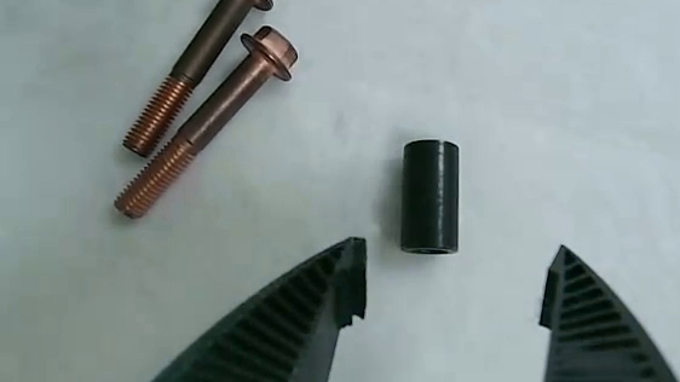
> How far should the jaws open to grab the black sleeve at (432, 195)?
17 mm.
> For this image, determine the depth of the black sleeve at (432, 195).
A: 165 mm
B: 284 mm
A: 165 mm
> How long is the black sleeve at (432, 195) in reality?
A: 35 mm
B: 107 mm
C: 61 mm
A: 35 mm
